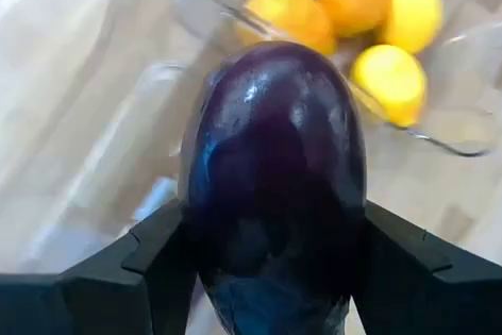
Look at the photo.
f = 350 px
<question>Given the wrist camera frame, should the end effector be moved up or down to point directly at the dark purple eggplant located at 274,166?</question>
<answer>up</answer>
